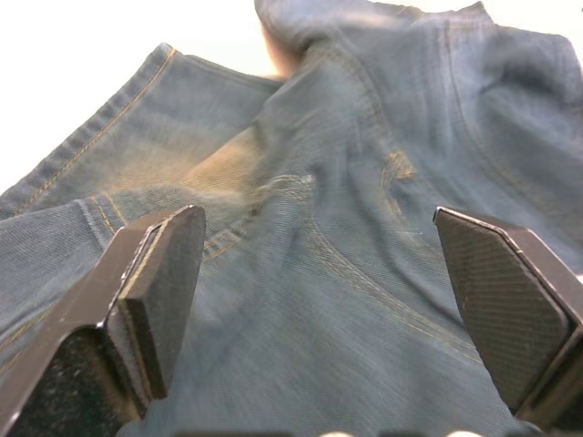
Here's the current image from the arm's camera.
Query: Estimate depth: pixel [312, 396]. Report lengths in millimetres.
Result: 131
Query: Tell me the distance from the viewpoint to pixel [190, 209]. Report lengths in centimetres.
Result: 8.7
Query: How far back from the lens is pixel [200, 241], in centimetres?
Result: 9.5
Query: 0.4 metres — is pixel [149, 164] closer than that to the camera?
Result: yes
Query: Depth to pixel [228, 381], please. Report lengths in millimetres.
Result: 131
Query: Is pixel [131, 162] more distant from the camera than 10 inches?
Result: no
